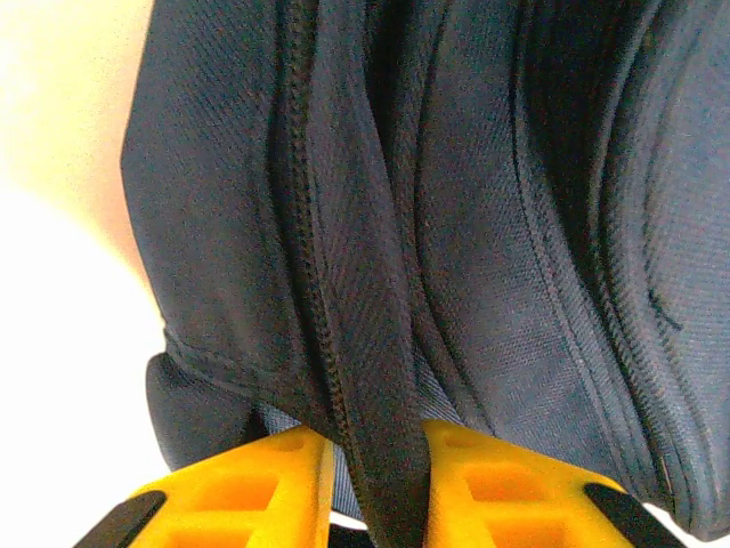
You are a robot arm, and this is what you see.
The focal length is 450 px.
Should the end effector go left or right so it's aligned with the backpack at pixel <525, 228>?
right
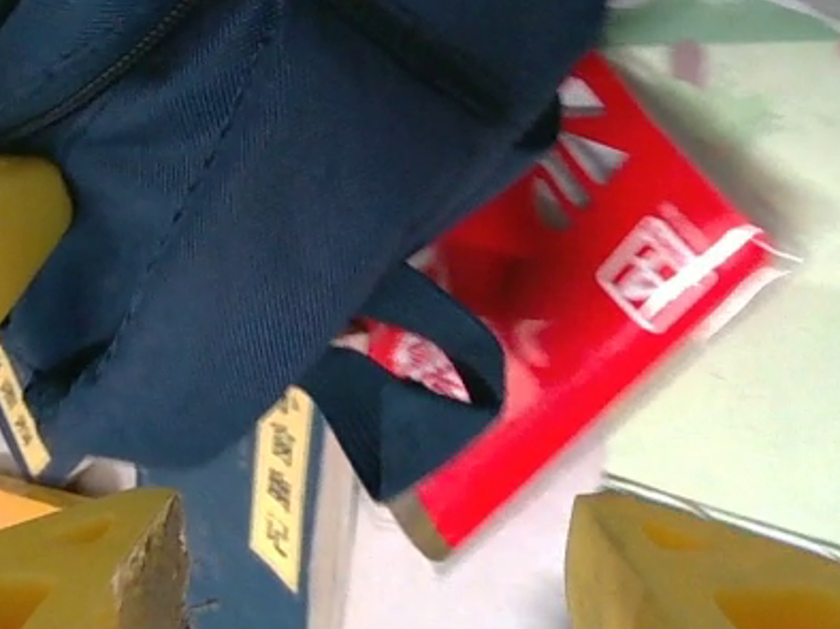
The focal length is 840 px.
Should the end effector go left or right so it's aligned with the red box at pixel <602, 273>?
right
